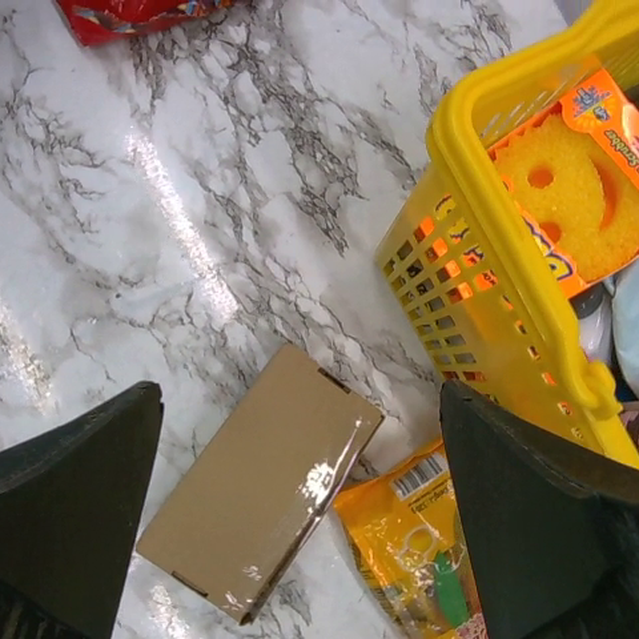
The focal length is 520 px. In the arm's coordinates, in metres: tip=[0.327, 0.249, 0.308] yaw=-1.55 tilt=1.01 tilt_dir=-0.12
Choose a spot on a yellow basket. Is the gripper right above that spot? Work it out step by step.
Yellow basket: pixel (466, 272)
Spot straight below the gripper: (244, 391)
Offset right in the picture ≈ 0.118 m
Offset up in the picture ≈ 0.067 m
Picture right, in the arm's axes = (cos(yaw), sin(yaw)) = (cos(-1.55), sin(-1.55)) = (0.021, -1.000)
Picture up, in the arm's axes = (-sin(yaw), cos(yaw)) = (1.000, 0.021)
Move = offset right × picture right + offset up × picture up = 0.118 × (0.021, -1.000) + 0.067 × (1.000, 0.021) = (0.069, -0.117) m
New position = tip + move = (0.327, 0.249) + (0.069, -0.117) = (0.396, 0.132) m
Length of the move = √(0.069² + (-0.117)²) = 0.136 m
Lined up (within 0.02 m)? 0.136 ≥ 0.02, so no
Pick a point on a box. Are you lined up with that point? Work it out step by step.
Box: pixel (244, 509)
Spot straight below the gripper: (244, 391)
Offset right in the picture ≈ -0.001 m
Offset up in the picture ≈ -0.083 m
Picture right, in the arm's axes = (cos(yaw), sin(yaw)) = (cos(-1.55), sin(-1.55)) = (0.021, -1.000)
Picture up, in the arm's axes = (-sin(yaw), cos(yaw)) = (1.000, 0.021)
Move = offset right × picture right + offset up × picture up = -0.001 × (0.021, -1.000) + (-0.083) × (1.000, 0.021) = (-0.083, -0.001) m
New position = tip + move = (0.327, 0.249) + (-0.083, -0.001) = (0.244, 0.248) m
Length of the move = √((-0.083)² + (-0.001)²) = 0.083 m
Lined up (within 0.02 m)? 0.083 ≥ 0.02, so no
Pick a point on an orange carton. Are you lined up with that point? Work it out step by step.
Orange carton: pixel (602, 196)
Spot straight below the gripper: (244, 391)
Offset right in the picture ≈ 0.192 m
Offset up in the picture ≈ 0.107 m
Picture right, in the arm's axes = (cos(yaw), sin(yaw)) = (cos(-1.55), sin(-1.55)) = (0.021, -1.000)
Picture up, in the arm's axes = (-sin(yaw), cos(yaw)) = (1.000, 0.021)
Move = offset right × picture right + offset up × picture up = 0.192 × (0.021, -1.000) + 0.107 × (1.000, 0.021) = (0.111, -0.190) m
New position = tip + move = (0.327, 0.249) + (0.111, -0.190) = (0.438, 0.059) m
Length of the move = √(0.111² + (-0.190)²) = 0.220 m
Lined up (within 0.02 m)? 0.220 ≥ 0.02, so no
